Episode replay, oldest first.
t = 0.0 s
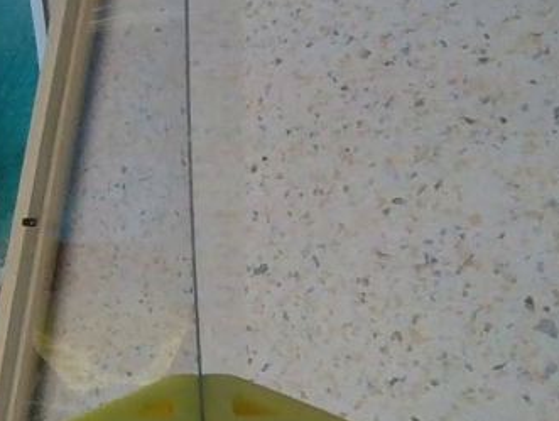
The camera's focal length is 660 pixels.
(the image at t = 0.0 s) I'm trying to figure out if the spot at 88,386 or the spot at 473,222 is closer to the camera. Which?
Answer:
the spot at 473,222
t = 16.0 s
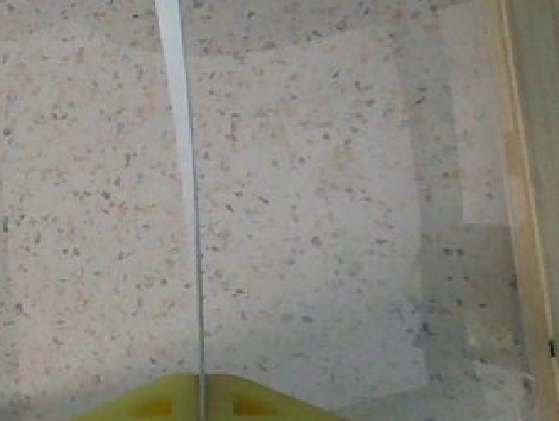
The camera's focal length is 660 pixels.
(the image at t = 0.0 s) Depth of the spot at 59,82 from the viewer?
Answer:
35.3 centimeters
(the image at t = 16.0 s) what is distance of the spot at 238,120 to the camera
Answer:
21.5 centimeters
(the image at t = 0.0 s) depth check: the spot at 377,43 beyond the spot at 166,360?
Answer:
no
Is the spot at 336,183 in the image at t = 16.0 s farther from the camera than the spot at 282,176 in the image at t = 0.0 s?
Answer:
no
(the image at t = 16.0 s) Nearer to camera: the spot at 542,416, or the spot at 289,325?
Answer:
the spot at 542,416
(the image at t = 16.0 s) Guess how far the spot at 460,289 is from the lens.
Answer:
19.8 centimeters
